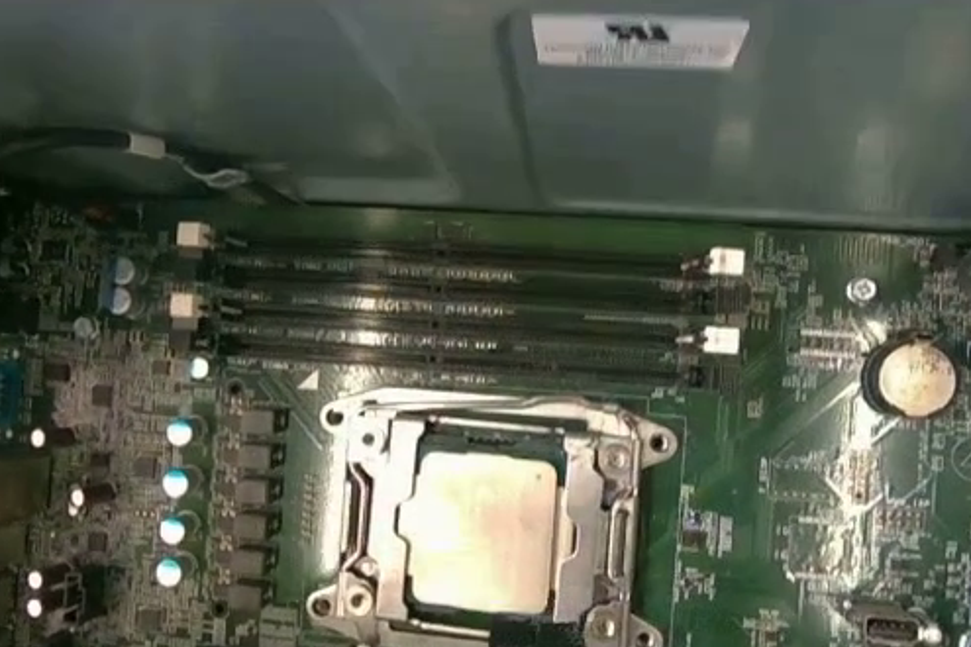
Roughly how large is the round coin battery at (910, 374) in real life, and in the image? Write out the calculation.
Real span ~ 2.3 cm
Edges: (903, 416), (918, 331)
Span in pixels = sqrt((918 - 903)**2 + (416 - 331)**2) = 86 px
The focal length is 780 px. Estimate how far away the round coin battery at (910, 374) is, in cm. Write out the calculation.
Distance = focal length * real span / span in pixels = 780 * 2.3 / 86 = 20.9 cm
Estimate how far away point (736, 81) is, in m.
0.13
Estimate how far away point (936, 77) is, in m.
0.12
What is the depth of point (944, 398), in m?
0.21
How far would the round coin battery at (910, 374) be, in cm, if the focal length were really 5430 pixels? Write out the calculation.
Distance = focal length * real span / span in pixels = 5430 * 2.3 / 86 = 145.2 cm
